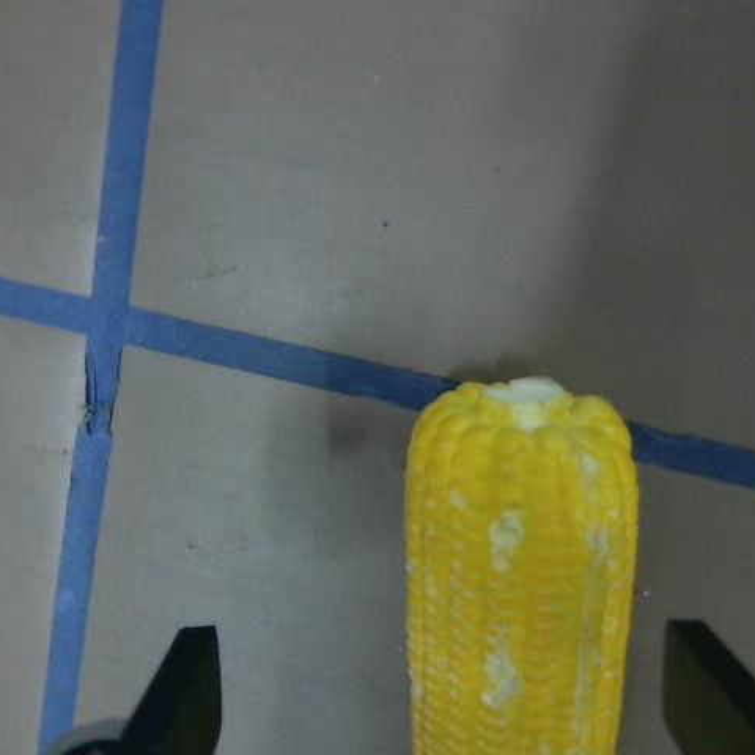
Is the corn at (522, 494) positioned to the left or right of the gripper in this frame?
It's right for the corn at (522, 494).
